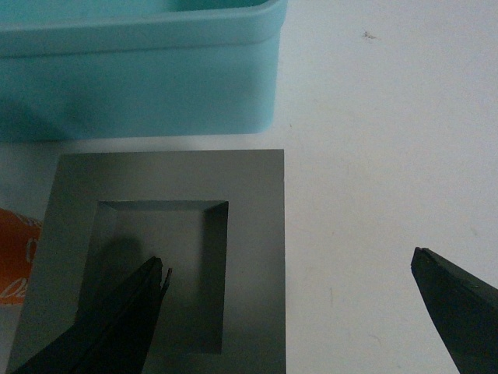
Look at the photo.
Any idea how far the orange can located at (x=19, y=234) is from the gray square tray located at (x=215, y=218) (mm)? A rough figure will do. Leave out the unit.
94
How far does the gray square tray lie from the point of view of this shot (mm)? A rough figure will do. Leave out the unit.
124
